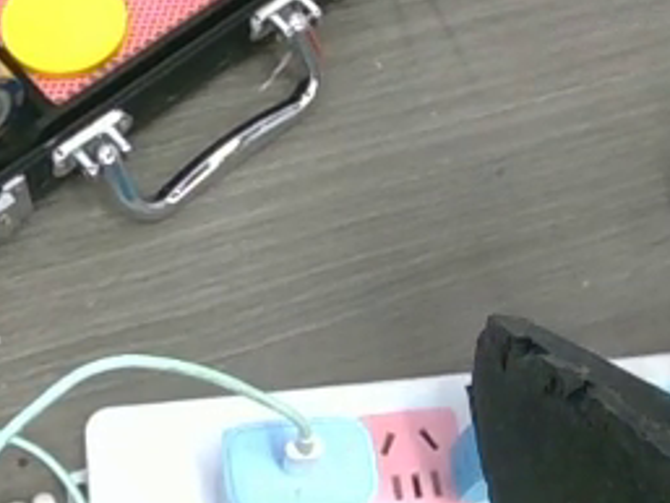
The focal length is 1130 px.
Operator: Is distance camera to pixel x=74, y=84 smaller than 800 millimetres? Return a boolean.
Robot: True
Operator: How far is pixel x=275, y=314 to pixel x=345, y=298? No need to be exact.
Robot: About 27 millimetres.
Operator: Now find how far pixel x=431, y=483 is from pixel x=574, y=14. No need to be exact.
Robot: About 228 millimetres.
